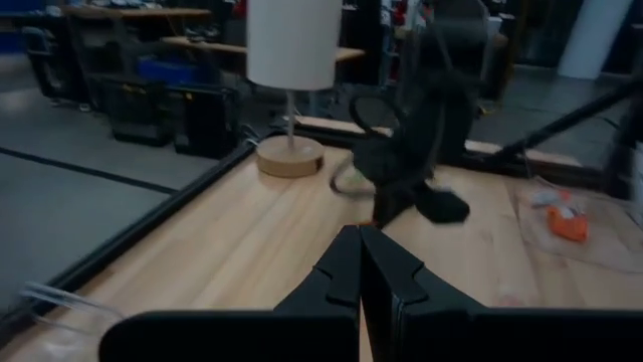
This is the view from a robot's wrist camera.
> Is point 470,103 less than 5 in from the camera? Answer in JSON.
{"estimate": false}
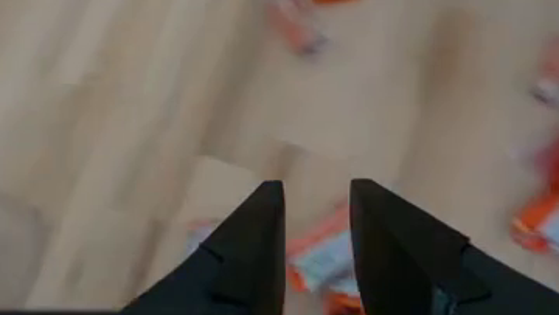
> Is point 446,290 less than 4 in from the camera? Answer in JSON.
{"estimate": true}
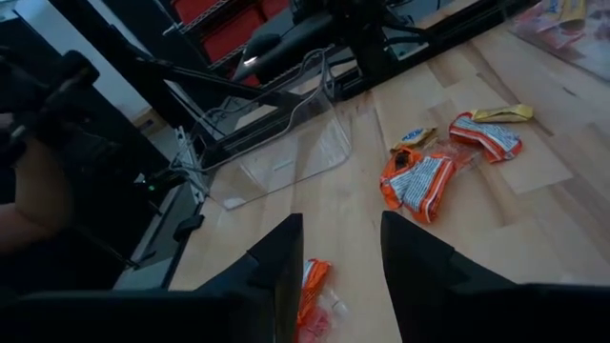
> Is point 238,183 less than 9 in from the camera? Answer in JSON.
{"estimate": false}
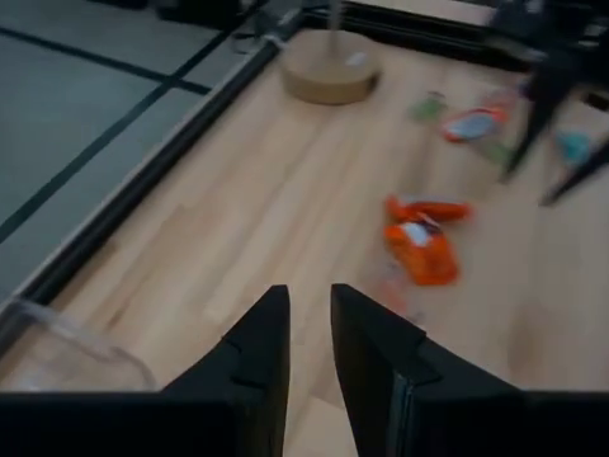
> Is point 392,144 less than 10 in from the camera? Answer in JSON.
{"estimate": false}
